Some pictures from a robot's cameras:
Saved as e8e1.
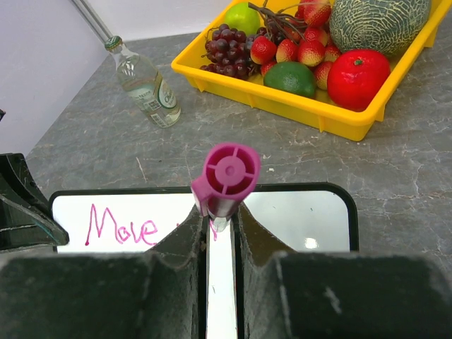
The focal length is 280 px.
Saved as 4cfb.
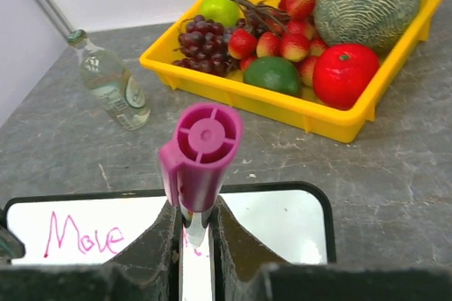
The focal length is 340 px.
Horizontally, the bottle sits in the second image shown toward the left.
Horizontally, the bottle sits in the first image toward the left.
